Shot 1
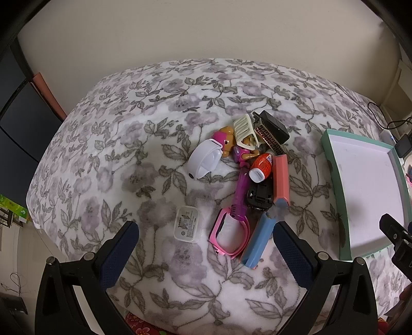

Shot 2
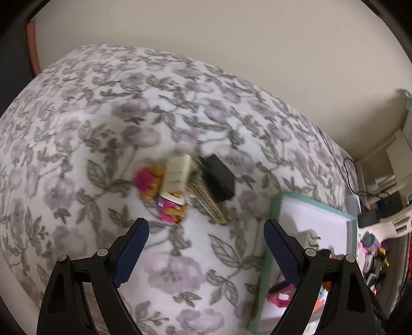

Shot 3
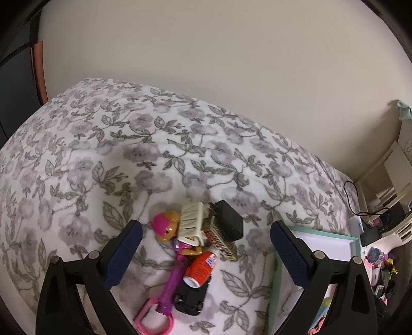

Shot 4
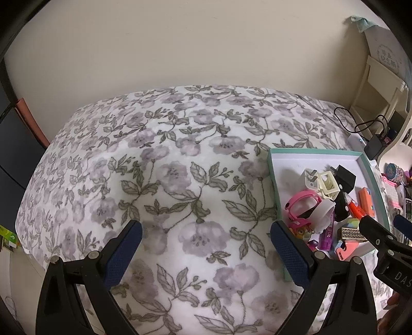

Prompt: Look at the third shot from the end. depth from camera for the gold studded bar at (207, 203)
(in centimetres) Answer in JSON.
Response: {"value_cm": 18.1}

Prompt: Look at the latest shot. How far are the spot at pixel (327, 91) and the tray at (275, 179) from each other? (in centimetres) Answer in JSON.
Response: {"value_cm": 52.8}

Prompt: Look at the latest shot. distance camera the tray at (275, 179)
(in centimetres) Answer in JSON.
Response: {"value_cm": 24.4}

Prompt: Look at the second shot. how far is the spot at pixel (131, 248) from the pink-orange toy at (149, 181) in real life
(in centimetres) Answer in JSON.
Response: {"value_cm": 10.4}

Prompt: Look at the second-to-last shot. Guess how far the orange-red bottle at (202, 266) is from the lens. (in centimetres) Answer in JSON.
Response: {"value_cm": 17.0}

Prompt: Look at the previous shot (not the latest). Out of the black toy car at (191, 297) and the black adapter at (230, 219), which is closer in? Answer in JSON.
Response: {"value": "black toy car"}

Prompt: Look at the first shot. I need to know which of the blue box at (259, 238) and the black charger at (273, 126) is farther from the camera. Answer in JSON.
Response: {"value": "black charger"}

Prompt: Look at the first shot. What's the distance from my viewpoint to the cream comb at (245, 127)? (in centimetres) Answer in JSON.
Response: {"value_cm": 21.6}

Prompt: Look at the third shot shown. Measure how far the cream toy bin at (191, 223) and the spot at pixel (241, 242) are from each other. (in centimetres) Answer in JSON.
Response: {"value_cm": 9.7}

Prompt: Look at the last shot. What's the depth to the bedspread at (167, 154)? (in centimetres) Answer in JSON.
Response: {"value_cm": 32.6}

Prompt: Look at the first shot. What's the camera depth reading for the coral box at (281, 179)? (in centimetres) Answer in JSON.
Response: {"value_cm": 18.6}

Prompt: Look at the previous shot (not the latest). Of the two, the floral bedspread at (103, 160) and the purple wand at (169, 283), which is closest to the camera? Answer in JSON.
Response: {"value": "purple wand"}

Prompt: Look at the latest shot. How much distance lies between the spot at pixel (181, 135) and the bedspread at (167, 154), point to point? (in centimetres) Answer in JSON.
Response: {"value_cm": 6.1}

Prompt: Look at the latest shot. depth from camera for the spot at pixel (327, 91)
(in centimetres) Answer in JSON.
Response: {"value_cm": 41.4}

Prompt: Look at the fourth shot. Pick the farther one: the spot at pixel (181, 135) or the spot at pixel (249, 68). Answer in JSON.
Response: {"value": "spot at pixel (249, 68)"}

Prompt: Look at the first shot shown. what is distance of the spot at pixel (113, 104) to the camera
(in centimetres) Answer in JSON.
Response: {"value_cm": 39.0}

